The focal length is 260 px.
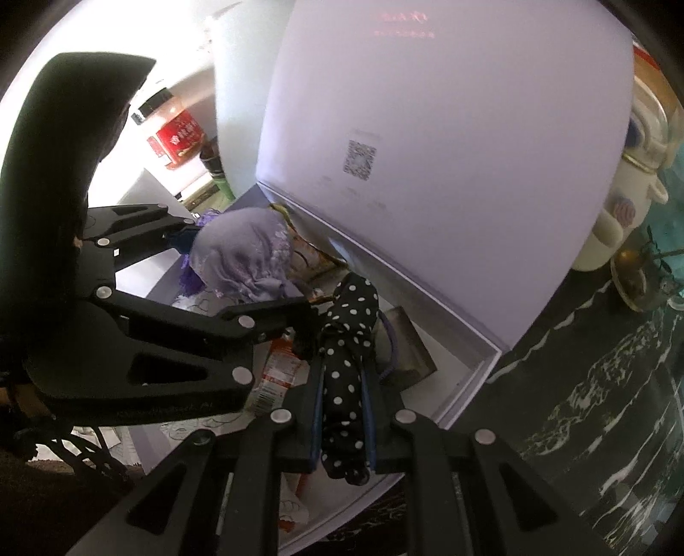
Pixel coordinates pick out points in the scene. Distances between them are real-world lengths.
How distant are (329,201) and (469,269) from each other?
94mm

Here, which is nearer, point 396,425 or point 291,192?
point 396,425

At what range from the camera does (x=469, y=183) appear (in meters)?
0.100

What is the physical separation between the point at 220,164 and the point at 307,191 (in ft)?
0.460

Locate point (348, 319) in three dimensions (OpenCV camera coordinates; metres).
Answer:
(0.003, 0.014, 0.124)

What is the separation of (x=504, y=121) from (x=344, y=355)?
0.122 meters

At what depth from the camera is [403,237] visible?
0.450 ft

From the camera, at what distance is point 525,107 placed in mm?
66

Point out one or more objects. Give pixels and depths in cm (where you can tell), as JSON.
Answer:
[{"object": "red-labelled jar", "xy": [173, 133]}, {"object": "cream lidded pot", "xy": [629, 201]}, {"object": "grey metal tin", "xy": [406, 347], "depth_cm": 15.2}, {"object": "dark marbled counter", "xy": [599, 385]}]

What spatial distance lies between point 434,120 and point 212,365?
0.449ft

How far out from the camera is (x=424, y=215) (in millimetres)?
123

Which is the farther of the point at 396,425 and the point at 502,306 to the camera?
the point at 502,306

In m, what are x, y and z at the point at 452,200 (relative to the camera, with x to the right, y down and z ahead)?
(0.051, -0.041, 0.109)

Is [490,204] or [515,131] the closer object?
[515,131]

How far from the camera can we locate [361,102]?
4.45 inches

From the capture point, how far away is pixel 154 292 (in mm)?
193

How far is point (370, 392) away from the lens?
89 mm

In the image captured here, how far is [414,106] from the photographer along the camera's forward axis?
0.322 ft
